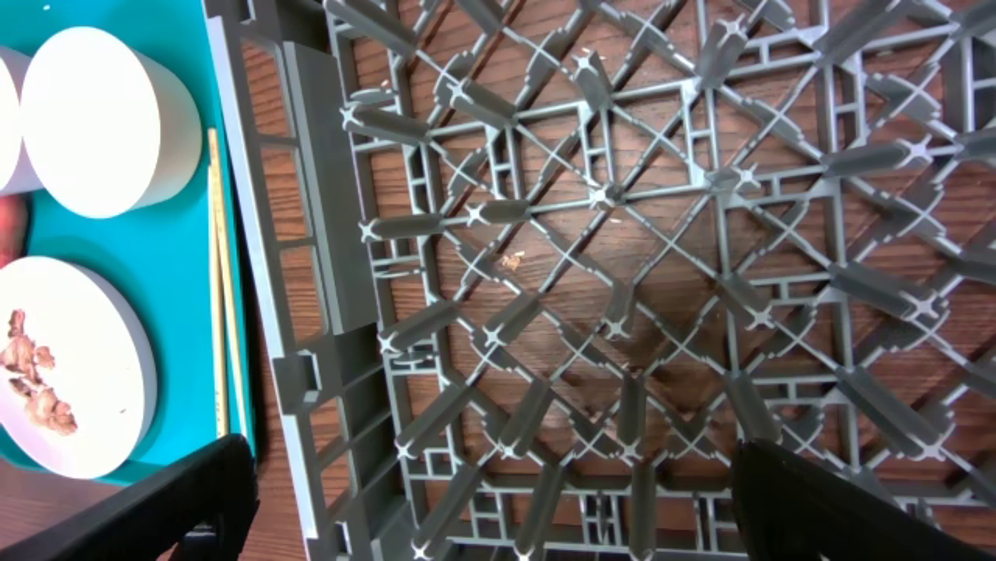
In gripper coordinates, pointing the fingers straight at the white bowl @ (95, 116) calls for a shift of 26 cm to the left and 3 cm up.
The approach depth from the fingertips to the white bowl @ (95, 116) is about 27 cm.
